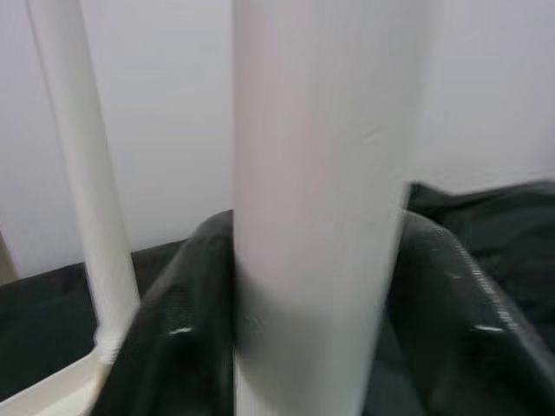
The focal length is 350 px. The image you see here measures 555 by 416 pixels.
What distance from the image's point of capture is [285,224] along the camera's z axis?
6.3 centimetres

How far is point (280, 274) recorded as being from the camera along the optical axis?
0.07m

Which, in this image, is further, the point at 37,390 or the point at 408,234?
the point at 37,390

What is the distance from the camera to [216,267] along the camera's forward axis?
0.223 ft

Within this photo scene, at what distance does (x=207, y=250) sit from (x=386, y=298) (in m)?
0.04

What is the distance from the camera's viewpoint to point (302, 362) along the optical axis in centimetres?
7.2

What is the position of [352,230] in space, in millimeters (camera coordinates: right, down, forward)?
(12, 4, 62)

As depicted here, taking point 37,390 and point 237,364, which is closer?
point 237,364

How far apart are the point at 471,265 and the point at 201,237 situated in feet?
0.17

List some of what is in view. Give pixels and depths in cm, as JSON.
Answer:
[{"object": "white table leg", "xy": [316, 217], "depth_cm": 6.1}]

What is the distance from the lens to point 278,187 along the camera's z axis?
0.201ft

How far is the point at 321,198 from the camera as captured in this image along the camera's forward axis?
6.0 centimetres

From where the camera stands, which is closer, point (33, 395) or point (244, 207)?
point (244, 207)

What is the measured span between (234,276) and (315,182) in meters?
0.03

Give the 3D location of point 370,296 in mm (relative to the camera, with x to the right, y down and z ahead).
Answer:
(17, 17, 69)

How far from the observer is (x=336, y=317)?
0.07 meters

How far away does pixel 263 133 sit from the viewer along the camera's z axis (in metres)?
0.06
